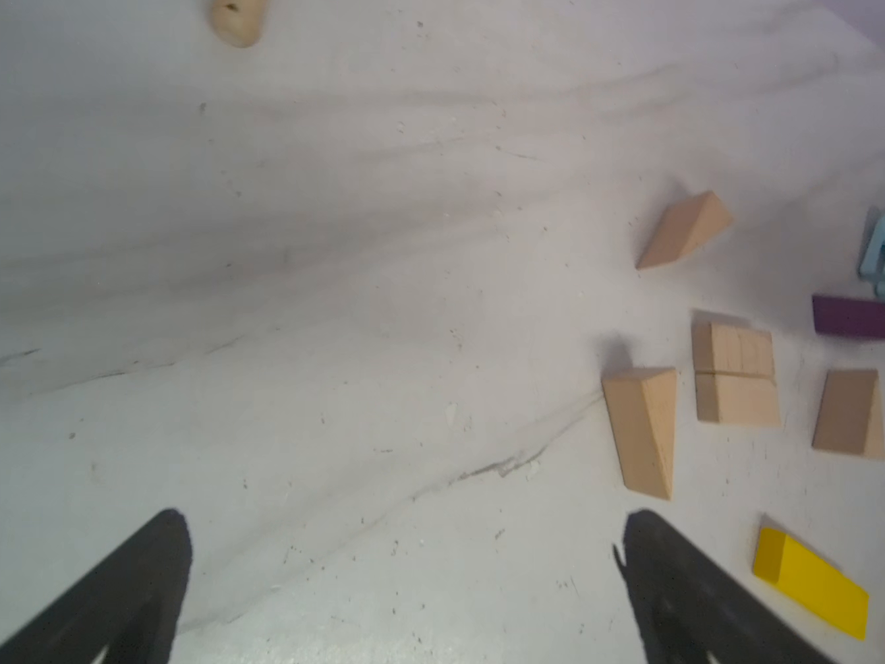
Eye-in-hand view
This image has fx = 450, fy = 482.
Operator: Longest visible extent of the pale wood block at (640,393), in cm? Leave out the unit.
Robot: 6.4
